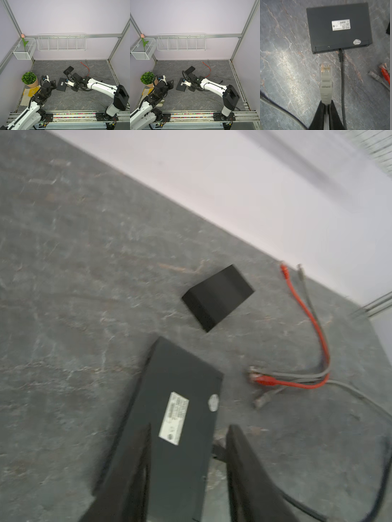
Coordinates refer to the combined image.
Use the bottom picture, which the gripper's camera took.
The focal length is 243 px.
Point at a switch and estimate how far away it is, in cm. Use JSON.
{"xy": [171, 389], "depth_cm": 27.5}
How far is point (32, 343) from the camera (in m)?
0.25
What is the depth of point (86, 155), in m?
0.46
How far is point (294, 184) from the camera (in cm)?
52.4
